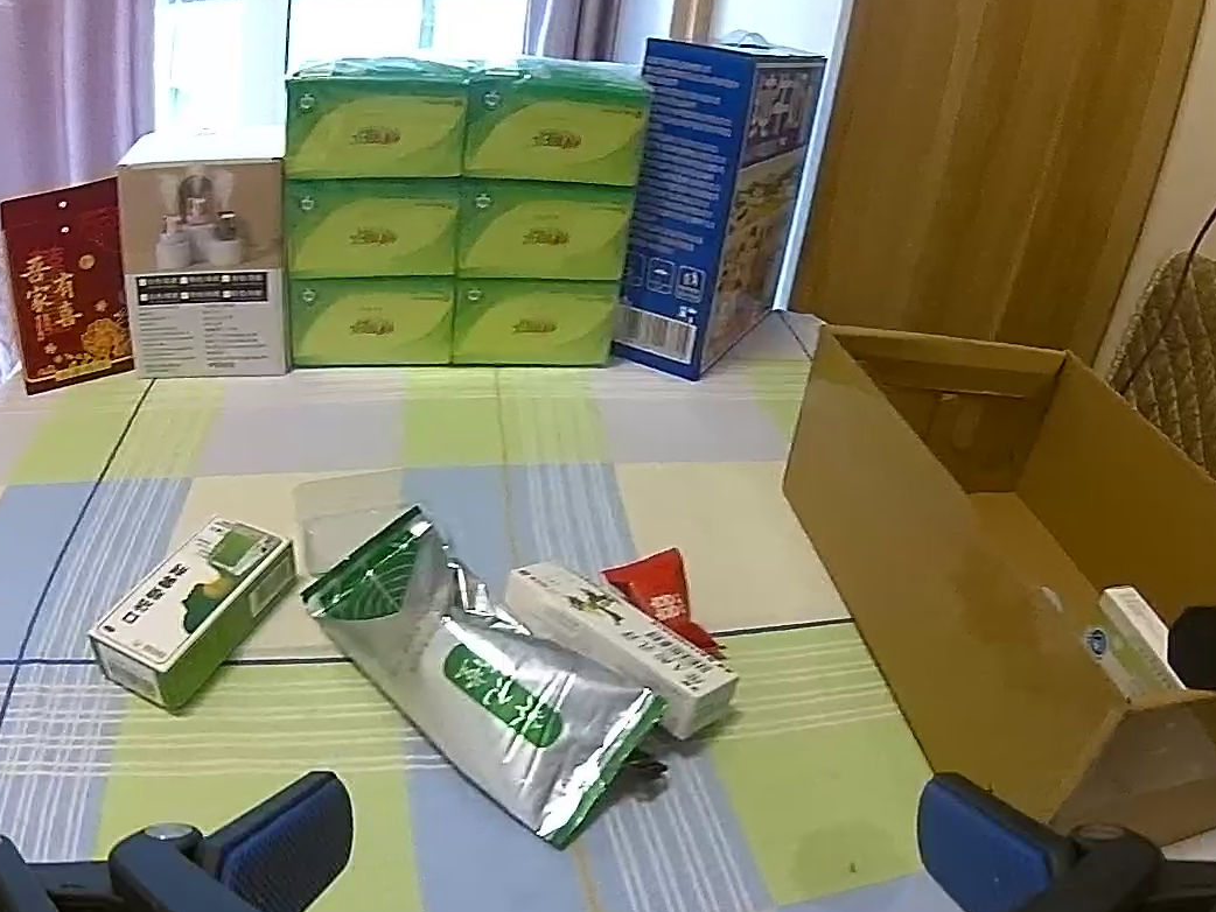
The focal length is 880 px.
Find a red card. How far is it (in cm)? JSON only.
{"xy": [68, 281], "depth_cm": 53.7}
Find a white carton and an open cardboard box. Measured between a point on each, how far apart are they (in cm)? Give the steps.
White carton: pixel (624, 649), depth ≈ 41.5 cm
Open cardboard box: pixel (935, 574), depth ≈ 41.6 cm
Offset across the image ≈ 15.7 cm
Depth offset = 41.6 − 41.5 = 0.1 cm
Total distance = √(offset across the image² + depth offset²) = √(15.7² + 0.1²) = 15.7 cm
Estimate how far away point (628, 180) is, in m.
0.613
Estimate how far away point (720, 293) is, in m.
0.697
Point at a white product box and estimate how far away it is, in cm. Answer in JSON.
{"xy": [203, 262], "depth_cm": 56.8}
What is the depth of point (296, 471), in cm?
55.1
